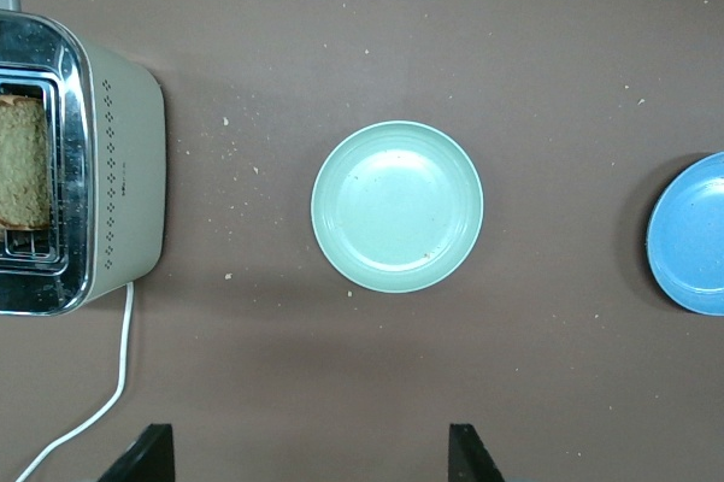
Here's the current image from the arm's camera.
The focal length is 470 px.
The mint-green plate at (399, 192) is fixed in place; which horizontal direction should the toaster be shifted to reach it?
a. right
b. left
a
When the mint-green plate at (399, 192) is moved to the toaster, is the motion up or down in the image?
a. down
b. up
b
